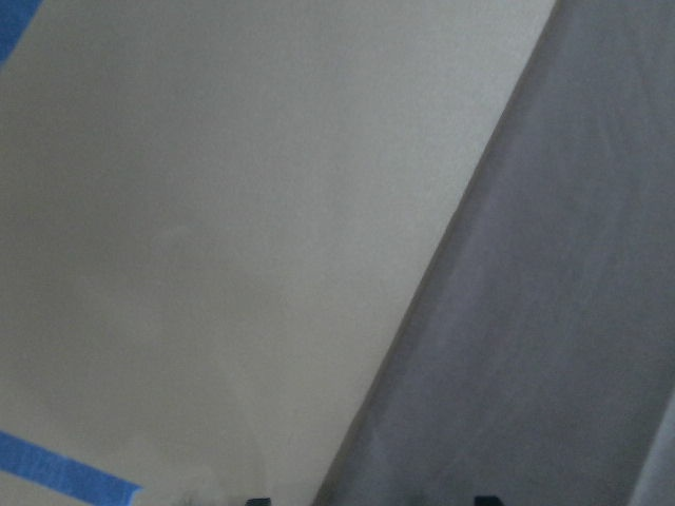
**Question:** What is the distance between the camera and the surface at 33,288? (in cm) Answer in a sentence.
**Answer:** The depth of the surface at 33,288 is 14.4 cm.

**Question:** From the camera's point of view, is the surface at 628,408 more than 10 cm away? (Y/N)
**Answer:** Y

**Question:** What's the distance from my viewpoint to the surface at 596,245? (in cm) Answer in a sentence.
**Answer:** Measured from the camera, the surface at 596,245 is 18.0 cm away.

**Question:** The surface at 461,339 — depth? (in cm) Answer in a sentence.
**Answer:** Measured from the camera, the surface at 461,339 is 17.0 cm away.

